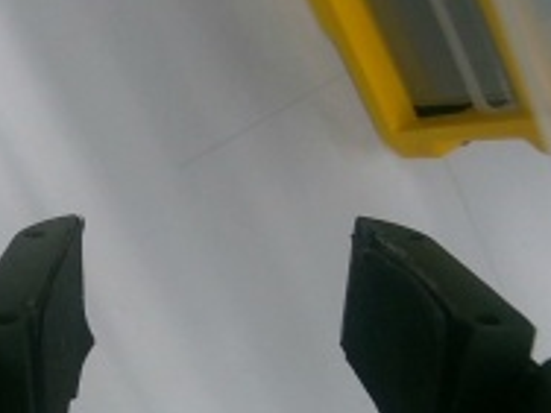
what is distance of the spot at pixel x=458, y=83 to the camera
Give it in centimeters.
29.8 cm
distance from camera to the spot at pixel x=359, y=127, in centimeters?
36.2 cm
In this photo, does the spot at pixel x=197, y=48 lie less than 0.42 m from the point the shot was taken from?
Yes
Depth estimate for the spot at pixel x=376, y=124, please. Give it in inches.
13.8 in
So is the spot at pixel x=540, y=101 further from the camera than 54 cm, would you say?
No
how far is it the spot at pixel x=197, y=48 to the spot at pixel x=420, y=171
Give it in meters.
0.142 m
